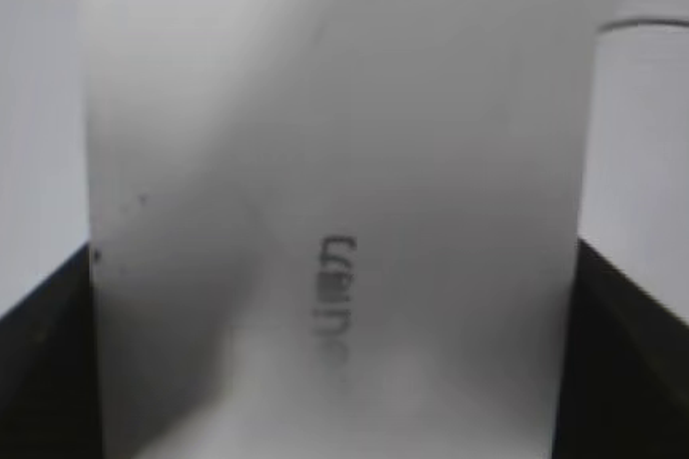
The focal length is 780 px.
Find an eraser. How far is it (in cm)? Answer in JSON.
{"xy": [332, 82], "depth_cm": 9.7}
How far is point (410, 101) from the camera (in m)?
0.10
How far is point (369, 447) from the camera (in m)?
0.10
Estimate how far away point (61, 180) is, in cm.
22.6
